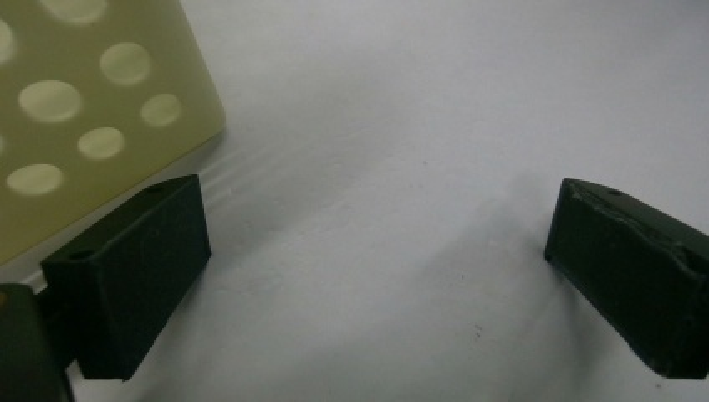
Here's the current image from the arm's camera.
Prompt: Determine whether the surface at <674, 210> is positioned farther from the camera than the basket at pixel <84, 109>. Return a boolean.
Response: true

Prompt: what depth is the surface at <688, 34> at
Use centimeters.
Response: 13.5 cm

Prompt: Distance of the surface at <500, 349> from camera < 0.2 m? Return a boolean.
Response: true

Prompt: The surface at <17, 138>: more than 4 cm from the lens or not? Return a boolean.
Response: true

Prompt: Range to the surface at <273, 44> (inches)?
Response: 5.0 in

